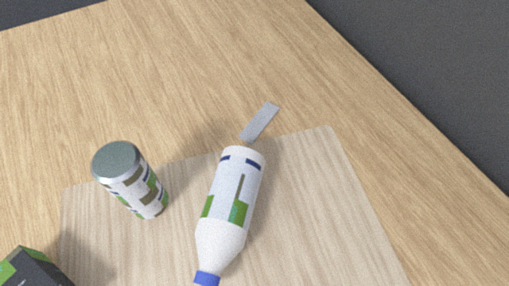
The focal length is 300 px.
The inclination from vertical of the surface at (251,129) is 90 deg.
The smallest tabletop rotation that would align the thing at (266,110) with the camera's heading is 33 deg.
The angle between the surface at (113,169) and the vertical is 90 deg.
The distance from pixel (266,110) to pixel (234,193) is 187 mm.
